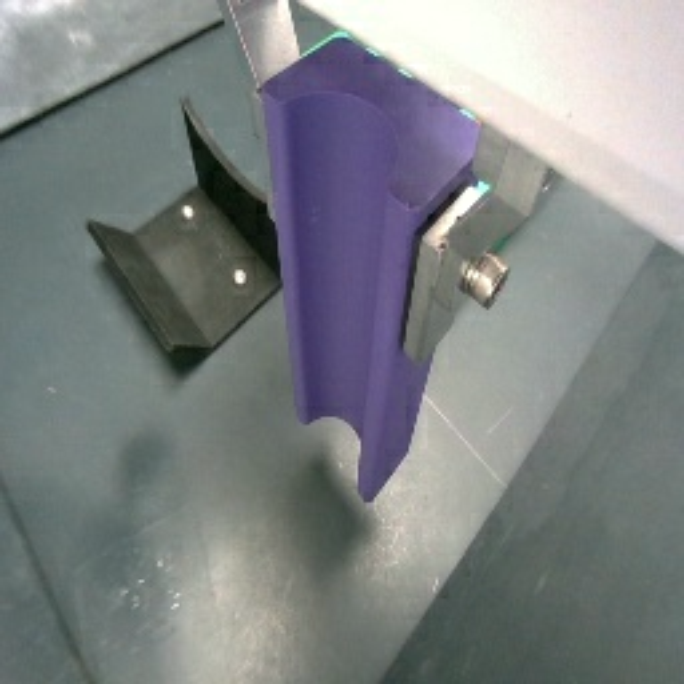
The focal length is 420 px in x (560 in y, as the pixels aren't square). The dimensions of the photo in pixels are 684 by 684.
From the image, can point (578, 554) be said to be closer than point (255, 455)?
Yes

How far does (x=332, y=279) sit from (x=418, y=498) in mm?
164

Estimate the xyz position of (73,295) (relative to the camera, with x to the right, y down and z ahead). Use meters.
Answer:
(-0.215, -0.029, 0.340)

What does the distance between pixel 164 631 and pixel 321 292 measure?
0.614ft

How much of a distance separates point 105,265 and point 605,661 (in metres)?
0.391

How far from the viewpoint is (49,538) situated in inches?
10.40

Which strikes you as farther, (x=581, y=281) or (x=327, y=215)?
(x=581, y=281)

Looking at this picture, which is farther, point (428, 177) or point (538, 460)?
point (538, 460)

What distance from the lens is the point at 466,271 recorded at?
4.19 inches

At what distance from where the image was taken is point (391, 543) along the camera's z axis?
0.274 metres

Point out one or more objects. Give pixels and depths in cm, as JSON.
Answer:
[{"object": "fixture", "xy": [188, 247], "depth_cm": 35.8}]

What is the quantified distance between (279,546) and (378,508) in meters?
0.068

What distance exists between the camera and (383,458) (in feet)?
0.634

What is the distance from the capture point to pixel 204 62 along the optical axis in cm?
47.9

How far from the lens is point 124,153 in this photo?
0.411m

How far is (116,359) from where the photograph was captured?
318 mm

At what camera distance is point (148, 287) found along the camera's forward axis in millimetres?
315

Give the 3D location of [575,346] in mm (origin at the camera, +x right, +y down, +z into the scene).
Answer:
(201, 3, 345)
